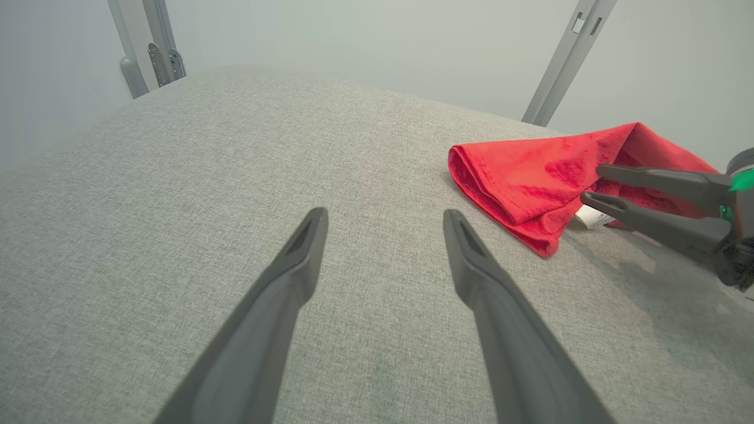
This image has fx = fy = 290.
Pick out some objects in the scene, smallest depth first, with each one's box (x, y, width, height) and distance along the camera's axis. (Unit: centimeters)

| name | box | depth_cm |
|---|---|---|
| red cloth | [448, 122, 269, 135] | 23.5 |
| white cylindrical object | [574, 205, 41, 24] | 24.2 |

